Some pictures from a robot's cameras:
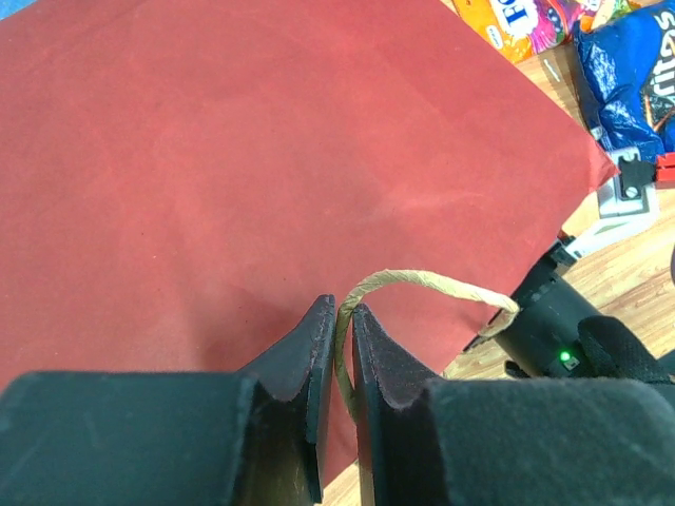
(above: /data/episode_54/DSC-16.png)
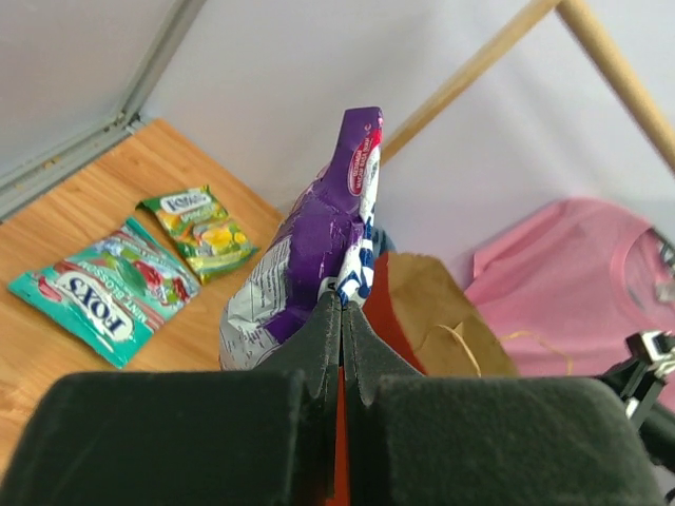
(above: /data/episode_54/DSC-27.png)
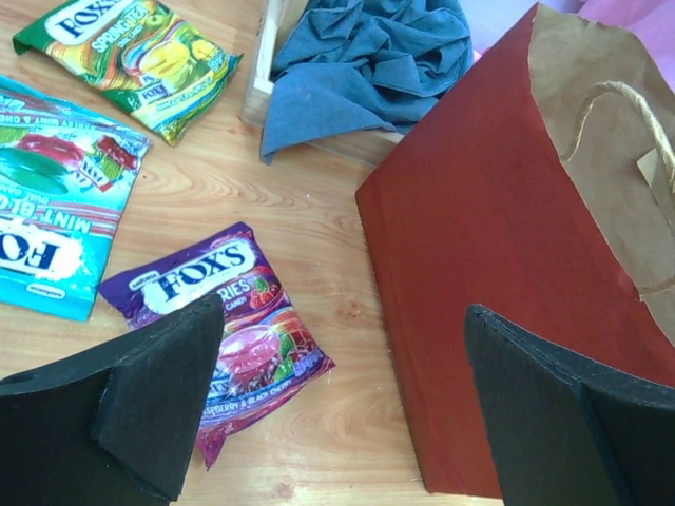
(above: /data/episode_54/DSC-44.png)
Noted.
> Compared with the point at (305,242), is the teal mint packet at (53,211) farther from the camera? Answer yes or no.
No
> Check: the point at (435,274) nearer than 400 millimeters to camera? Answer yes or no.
Yes
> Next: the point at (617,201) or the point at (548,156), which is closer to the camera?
It's the point at (548,156).
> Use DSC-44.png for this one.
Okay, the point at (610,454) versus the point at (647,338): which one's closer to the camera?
The point at (610,454) is the nearer one.
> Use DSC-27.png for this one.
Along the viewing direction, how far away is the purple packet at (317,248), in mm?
Maybe 146 millimeters.
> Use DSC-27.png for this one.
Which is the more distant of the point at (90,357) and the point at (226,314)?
The more distant is the point at (90,357).
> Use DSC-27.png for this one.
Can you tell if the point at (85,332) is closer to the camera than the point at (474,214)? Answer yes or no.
Yes
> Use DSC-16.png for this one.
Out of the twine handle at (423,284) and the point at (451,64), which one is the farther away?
The point at (451,64) is the farther one.
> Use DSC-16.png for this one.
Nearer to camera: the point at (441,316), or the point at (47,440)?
Going with the point at (47,440).
